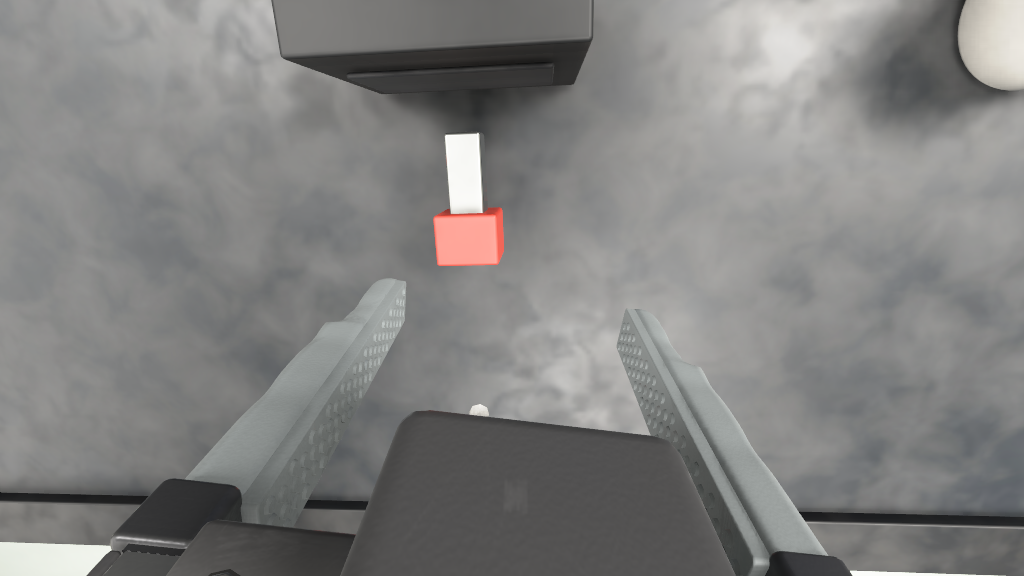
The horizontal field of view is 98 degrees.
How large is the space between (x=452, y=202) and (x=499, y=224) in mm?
30

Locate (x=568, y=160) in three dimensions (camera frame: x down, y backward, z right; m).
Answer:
(-0.087, -0.305, 0.039)

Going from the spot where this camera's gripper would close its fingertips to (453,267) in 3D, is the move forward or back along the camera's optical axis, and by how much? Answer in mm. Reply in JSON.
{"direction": "forward", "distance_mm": 164}

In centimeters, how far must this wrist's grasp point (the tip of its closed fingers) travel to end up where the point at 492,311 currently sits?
17.3

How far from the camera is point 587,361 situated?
347mm

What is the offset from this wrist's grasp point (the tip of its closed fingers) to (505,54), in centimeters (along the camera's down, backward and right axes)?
(-11.1, -2.6, -0.4)

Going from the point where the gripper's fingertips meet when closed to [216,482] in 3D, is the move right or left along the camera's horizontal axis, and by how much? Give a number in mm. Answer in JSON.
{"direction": "left", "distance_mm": 49}

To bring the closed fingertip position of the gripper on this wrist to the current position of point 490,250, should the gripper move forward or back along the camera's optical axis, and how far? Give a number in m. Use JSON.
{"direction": "forward", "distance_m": 0.084}

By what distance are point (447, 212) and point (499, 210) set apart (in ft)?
0.101

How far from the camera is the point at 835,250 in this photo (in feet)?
1.015

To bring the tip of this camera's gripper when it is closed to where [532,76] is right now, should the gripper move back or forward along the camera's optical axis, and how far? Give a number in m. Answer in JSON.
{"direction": "forward", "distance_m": 0.060}

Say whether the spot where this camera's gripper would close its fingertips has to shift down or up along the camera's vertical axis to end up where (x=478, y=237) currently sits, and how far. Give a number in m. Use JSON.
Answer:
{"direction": "up", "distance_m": 0.038}

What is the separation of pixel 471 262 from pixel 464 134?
0.229 feet

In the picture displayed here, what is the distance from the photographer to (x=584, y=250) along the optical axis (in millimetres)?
322

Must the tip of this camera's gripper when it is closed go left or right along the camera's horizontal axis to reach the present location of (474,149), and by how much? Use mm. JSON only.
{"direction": "left", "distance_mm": 21}

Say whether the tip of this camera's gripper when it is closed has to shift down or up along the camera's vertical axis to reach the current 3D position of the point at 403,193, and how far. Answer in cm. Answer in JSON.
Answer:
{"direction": "up", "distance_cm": 7.7}

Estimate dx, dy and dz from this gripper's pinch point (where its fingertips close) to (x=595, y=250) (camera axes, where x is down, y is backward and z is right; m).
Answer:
(-0.037, -0.153, 0.059)

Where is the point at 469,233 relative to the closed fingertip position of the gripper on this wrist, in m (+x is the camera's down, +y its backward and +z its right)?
(-0.040, -0.082, -0.024)

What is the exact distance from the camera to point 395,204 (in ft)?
1.058

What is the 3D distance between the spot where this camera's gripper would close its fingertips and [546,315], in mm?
172
